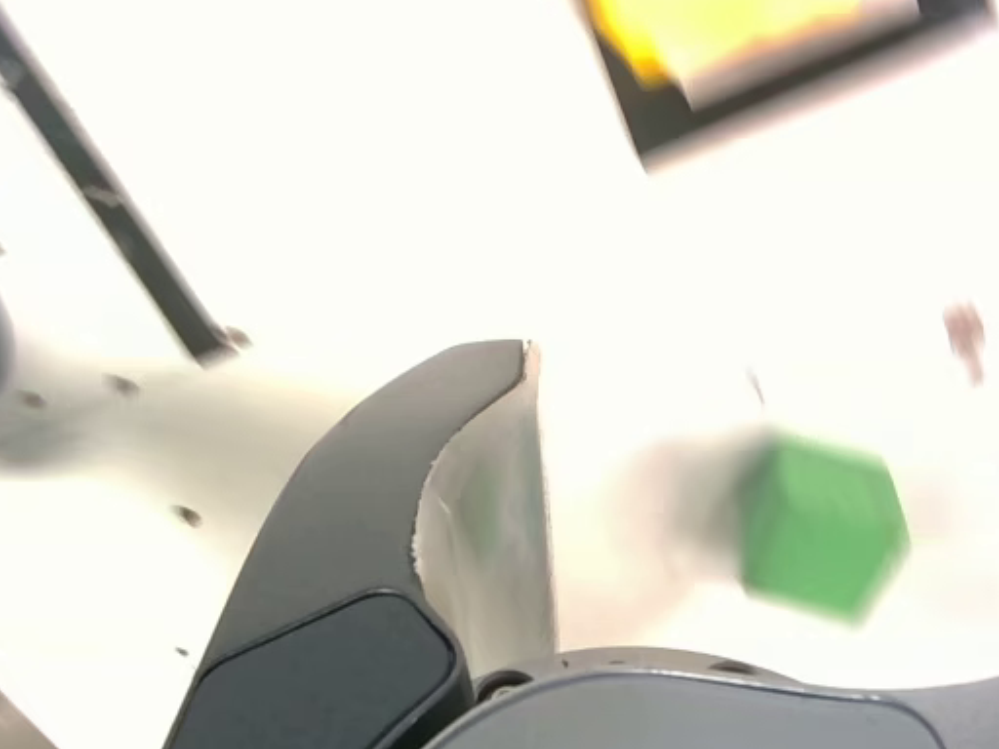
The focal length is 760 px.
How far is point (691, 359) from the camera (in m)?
0.255
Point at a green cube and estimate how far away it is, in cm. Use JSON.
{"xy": [816, 525], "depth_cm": 23.0}
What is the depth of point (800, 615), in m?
0.299
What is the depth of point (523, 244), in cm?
24.7
